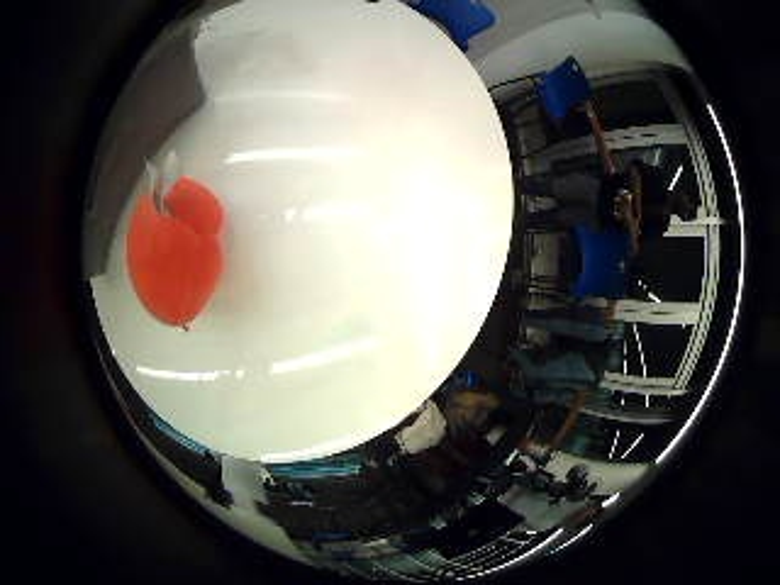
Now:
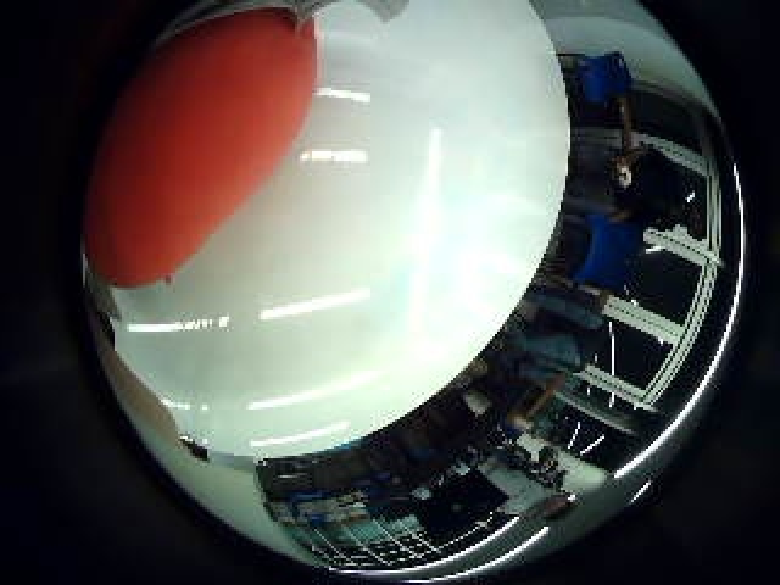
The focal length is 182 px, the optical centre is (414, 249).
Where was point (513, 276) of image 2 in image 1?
[456, 316]
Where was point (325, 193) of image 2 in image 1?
[291, 286]
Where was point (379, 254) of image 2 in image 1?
[324, 314]
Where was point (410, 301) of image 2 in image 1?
[352, 340]
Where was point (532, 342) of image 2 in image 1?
[542, 367]
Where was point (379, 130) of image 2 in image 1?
[312, 249]
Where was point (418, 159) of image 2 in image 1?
[338, 258]
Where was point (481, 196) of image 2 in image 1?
[395, 266]
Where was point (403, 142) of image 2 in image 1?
[328, 251]
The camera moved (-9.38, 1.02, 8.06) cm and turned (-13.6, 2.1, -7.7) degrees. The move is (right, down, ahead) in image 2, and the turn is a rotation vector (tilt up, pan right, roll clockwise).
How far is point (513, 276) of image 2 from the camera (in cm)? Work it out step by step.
Same point in image 1: (456, 316)
Lens distortion: too large to triangulate
Estimated depth ≈ 24.6 cm
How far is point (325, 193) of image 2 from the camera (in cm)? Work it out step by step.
Same point in image 1: (291, 286)
Lens distortion: too large to triangulate
Estimated depth ≈ 8.7 cm
